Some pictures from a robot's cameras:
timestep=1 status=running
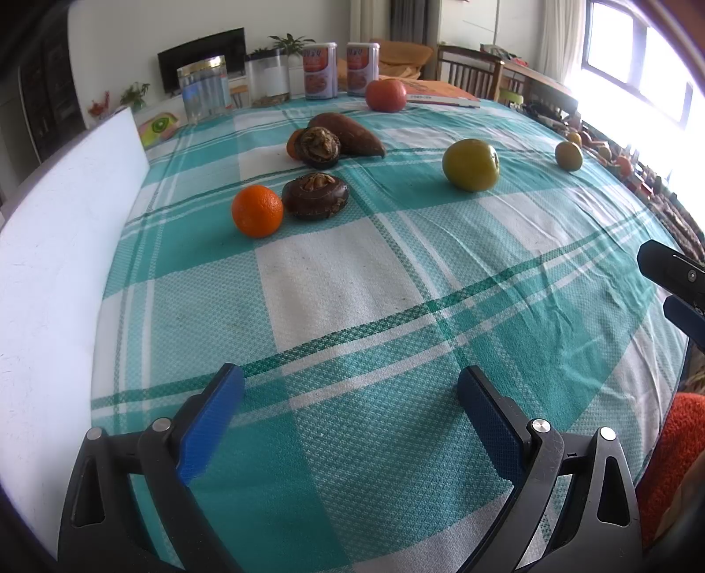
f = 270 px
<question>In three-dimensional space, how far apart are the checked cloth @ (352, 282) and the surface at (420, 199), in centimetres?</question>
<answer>10.1</answer>
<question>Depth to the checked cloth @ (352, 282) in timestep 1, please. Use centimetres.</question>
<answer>14.7</answer>
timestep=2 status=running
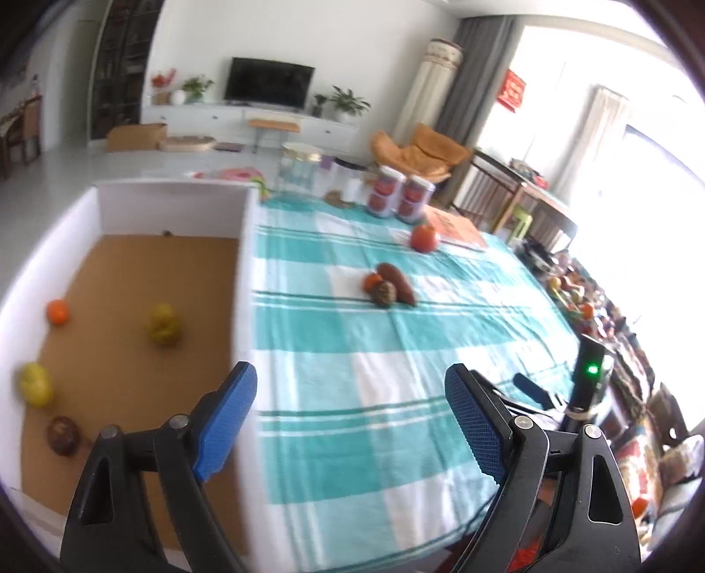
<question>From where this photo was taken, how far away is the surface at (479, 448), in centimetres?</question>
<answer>7.4</answer>
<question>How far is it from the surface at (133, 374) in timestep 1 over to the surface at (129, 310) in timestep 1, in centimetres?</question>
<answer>4.8</answer>
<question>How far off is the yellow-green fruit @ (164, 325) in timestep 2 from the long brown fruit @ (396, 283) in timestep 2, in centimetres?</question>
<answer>33.8</answer>
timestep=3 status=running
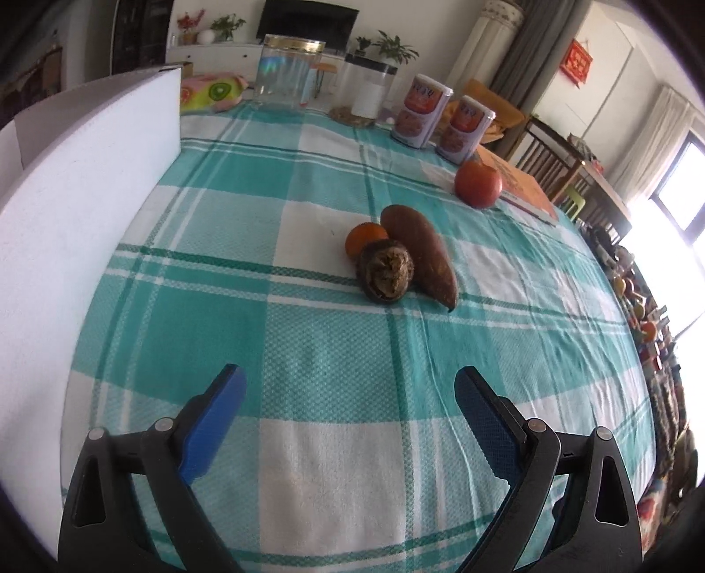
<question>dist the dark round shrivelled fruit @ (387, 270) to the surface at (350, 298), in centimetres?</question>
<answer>3.3</answer>
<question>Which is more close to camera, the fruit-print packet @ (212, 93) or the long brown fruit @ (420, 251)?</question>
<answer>long brown fruit</answer>
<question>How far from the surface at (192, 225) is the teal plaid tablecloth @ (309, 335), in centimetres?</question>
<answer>12.5</answer>
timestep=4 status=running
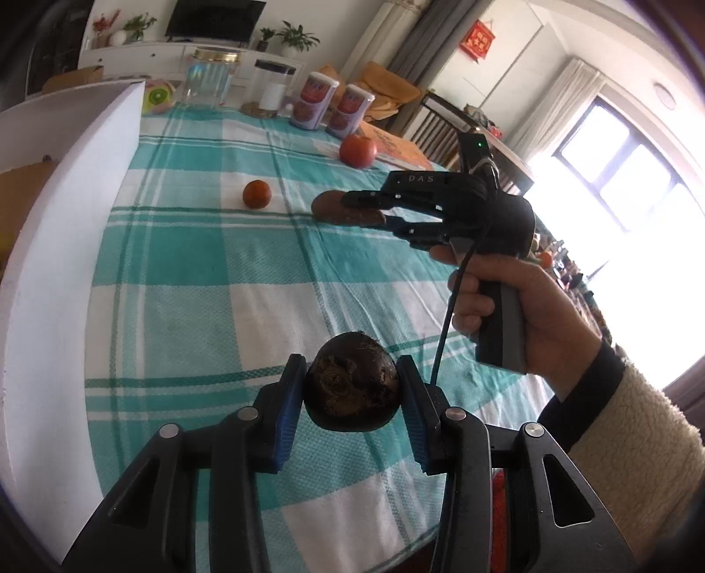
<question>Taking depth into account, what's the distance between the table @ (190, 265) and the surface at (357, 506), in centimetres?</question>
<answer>23.3</answer>
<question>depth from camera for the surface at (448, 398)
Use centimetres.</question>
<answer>25.0</answer>
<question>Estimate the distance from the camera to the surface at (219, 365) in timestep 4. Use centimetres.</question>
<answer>17.3</answer>
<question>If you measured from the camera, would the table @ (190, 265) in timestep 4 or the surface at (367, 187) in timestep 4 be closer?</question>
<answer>table @ (190, 265) in timestep 4</answer>
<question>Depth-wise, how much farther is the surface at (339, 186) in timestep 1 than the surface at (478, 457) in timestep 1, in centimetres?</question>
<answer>8.9</answer>
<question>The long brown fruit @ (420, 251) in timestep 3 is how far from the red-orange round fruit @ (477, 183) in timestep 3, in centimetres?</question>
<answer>19.4</answer>
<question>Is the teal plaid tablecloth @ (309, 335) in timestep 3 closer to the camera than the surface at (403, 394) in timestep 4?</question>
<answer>No.</answer>
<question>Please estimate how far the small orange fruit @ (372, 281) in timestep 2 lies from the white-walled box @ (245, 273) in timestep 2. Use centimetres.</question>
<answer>22.4</answer>
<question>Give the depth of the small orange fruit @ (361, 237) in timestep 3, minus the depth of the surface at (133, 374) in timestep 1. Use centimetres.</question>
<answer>7.9</answer>
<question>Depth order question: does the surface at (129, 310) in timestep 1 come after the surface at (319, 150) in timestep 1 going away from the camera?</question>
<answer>No.</answer>
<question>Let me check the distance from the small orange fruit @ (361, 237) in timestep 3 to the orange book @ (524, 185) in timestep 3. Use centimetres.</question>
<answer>45.1</answer>
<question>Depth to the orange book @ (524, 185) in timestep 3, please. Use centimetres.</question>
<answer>42.9</answer>
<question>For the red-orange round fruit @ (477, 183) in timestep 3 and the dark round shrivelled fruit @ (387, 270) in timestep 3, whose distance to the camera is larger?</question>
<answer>red-orange round fruit</answer>
